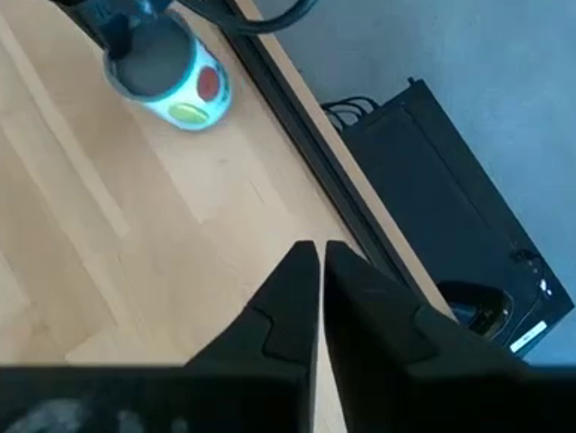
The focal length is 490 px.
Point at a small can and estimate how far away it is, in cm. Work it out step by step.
Position in the image: (170, 76)
Endpoints: (132, 36), (217, 122)
Apparent span = sqrt((217 - 132)^2 + (122 - 36)^2) = 121 px
True span: about 8.2 cm
Depth = focal length * true span / apparent span = 490 * 8.2 / 121 = 33.2 cm
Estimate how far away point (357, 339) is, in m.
0.073
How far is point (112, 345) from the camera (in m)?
0.378
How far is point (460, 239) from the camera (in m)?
0.789
